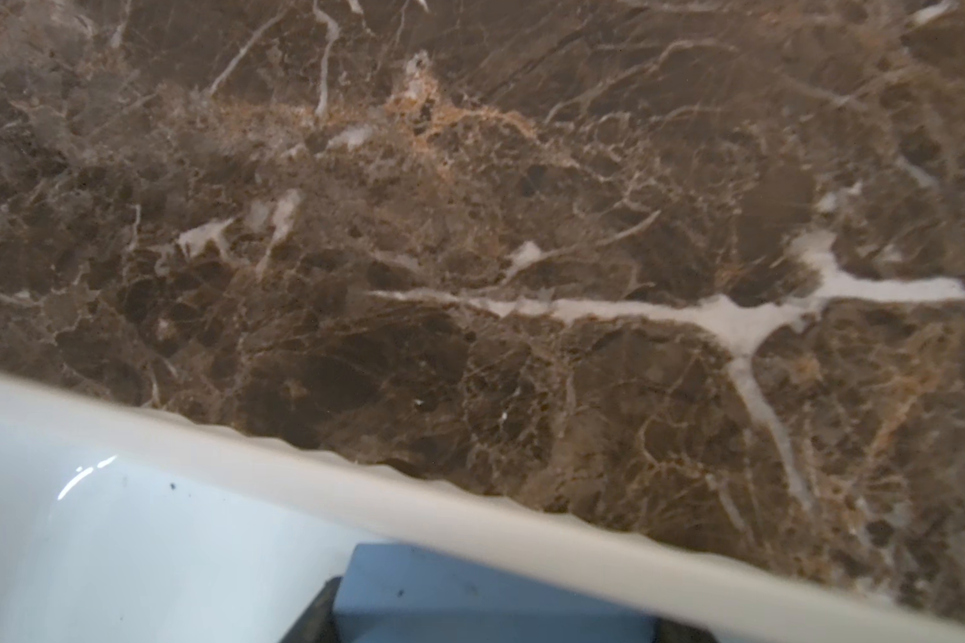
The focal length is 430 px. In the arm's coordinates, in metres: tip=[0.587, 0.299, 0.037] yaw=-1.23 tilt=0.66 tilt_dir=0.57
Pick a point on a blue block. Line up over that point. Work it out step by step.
Blue block: pixel (492, 610)
Spot straight below the gripper: (498, 598)
Error right in the image ~ 0.002 m
Error up in the image ~ 0.005 m (as if seen from straight overhead; perspective puts the point's pixel below the landing spot)
Image right, in the arm's axes = (cos(yaw), sin(yaw)) = (cos(-1.23), sin(-1.23)) = (0.334, -0.942)
Image up, in the arm's axes = (-sin(yaw), cos(yaw)) = (0.942, 0.334)
Move = error right * image right + error up * image up = 0.002 * (0.334, -0.942) + 0.005 * (0.942, 0.334) = (0.005, 0.000) m
New position = tip + move = (0.587, 0.299) + (0.005, 0.000) = (0.592, 0.299) m
Distance to move = sqrt(0.005**2 + 0.000**2) = 0.005 m
Lined up already (within 0.02 m)? 0.005 < 0.02, so yes
